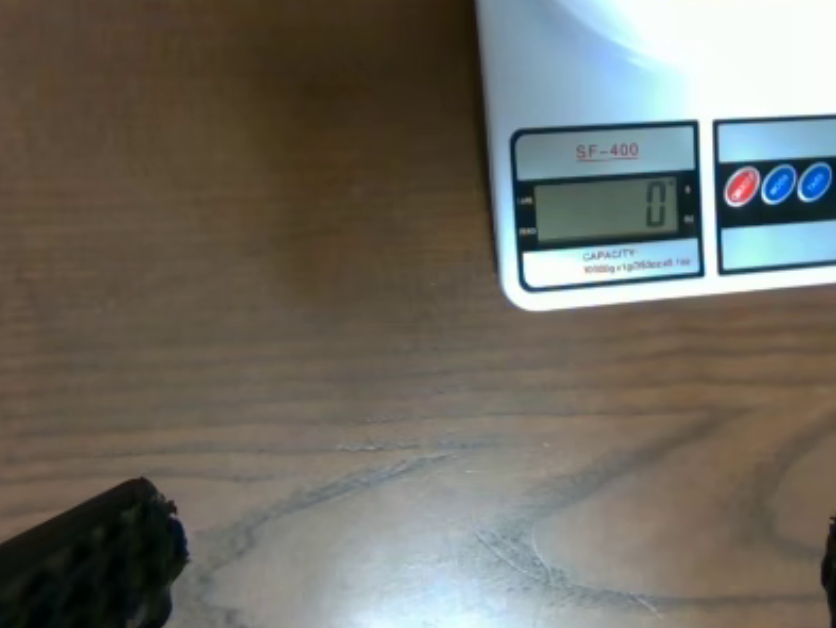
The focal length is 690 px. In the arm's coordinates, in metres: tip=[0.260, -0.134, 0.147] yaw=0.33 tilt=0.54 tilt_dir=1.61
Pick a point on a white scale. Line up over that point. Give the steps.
White scale: pixel (692, 109)
Going straight down, the gripper lands at: (432, 407)
Error right in the picture ≈ 0.087 m
Error up in the picture ≈ 0.106 m
Picture right, in the arm's axes = (cos(yaw), sin(yaw)) = (cos(0.33), sin(0.33)) = (0.946, 0.324)
Picture up, in the arm's axes = (-sin(yaw), cos(yaw)) = (-0.324, 0.946)
Move = error right × picture right + error up × picture up = 0.087 × (0.946, 0.324) + 0.106 × (-0.324, 0.946) = (0.048, 0.128) m
Goal = tip + move = (0.260, -0.134) + (0.048, 0.128) = (0.308, -0.006) m
Distance to move = √(0.048² + 0.128²) = 0.137 m
Already lined up (within 0.02 m)? 0.137 ≥ 0.02, so no
